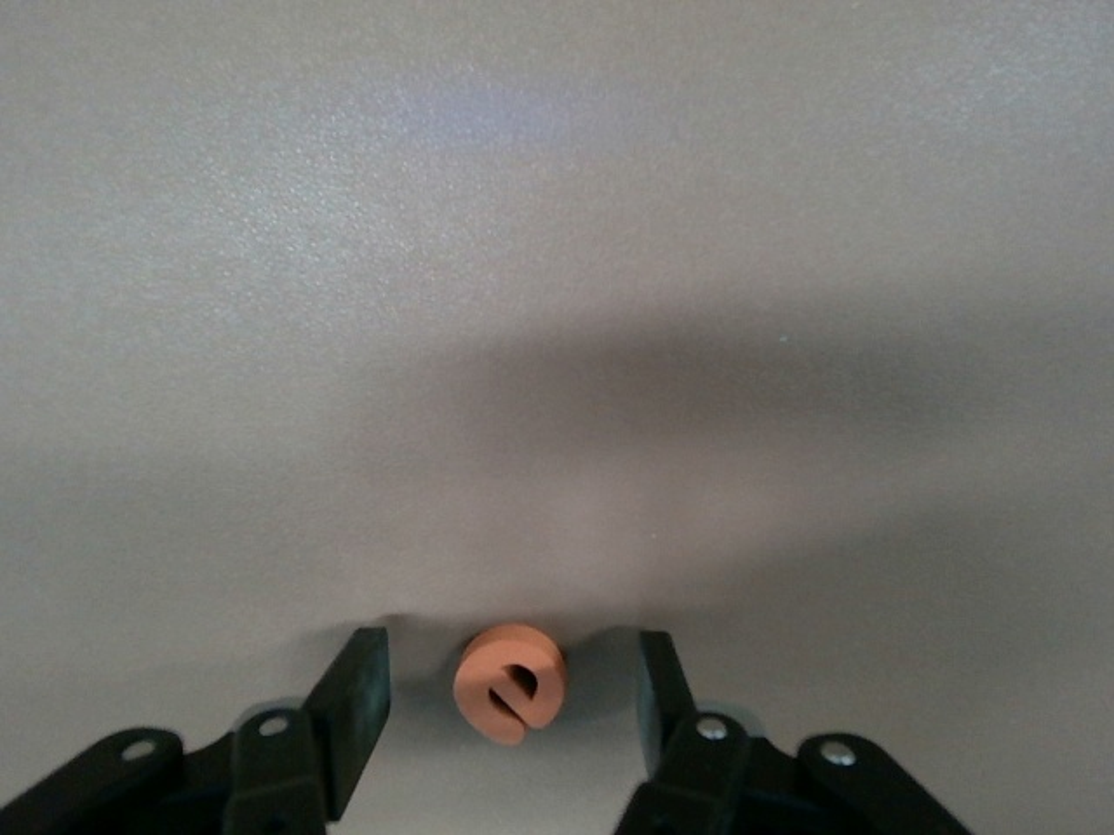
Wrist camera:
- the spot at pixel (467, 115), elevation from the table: 0.00 m
